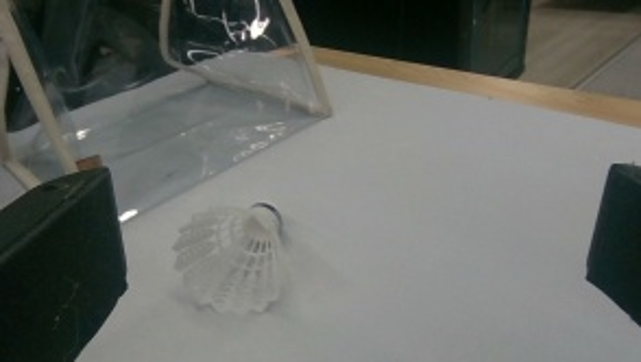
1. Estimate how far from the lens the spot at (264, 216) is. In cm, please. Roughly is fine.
30cm
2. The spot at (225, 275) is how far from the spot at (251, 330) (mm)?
46mm
